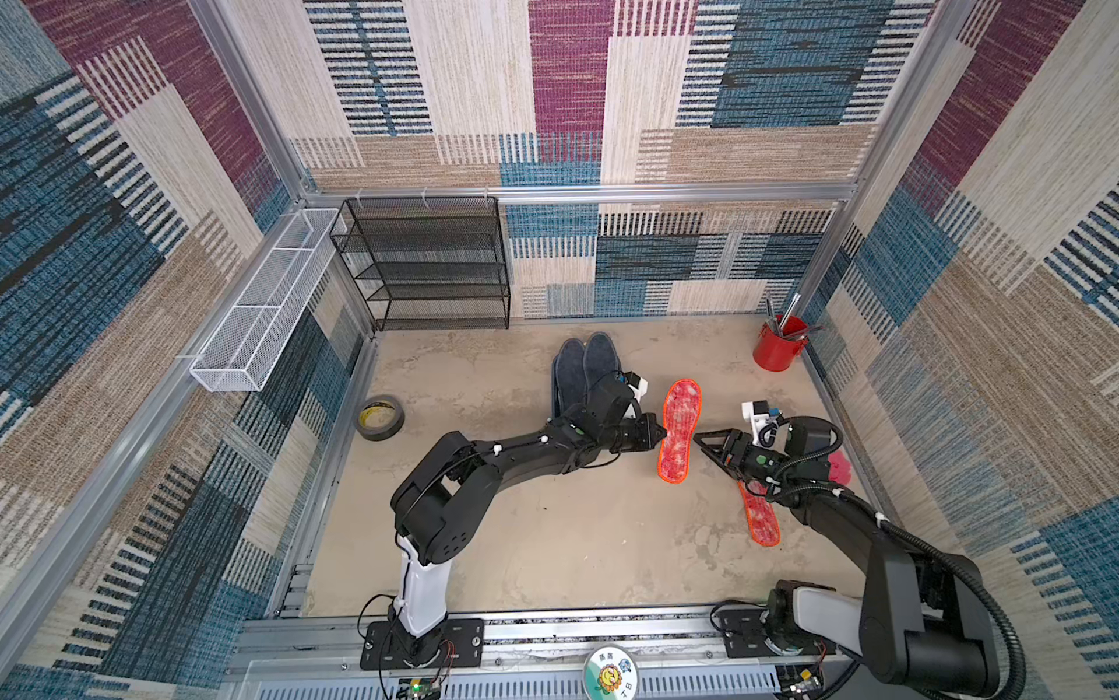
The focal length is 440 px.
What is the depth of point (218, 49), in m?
0.73
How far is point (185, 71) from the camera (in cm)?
67.2
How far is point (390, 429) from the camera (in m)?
1.00
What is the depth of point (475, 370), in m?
1.13
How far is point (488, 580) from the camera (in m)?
0.82
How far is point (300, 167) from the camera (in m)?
0.91
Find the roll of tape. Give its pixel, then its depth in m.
(379, 416), 1.042 m
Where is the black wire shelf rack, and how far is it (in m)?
(416, 259), 1.105 m
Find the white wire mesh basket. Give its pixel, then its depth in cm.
(242, 352), 72.1 cm
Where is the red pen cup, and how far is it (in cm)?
(781, 338), 104.8 cm
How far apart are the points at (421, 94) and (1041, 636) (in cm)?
130.3
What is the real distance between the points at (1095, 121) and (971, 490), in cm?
53.9
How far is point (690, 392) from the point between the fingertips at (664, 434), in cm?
12.2
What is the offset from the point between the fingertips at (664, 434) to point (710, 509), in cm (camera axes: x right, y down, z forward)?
9.9, 15.5, 1.9
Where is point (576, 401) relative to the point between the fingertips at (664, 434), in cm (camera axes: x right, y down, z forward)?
-17.0, -5.2, 14.5
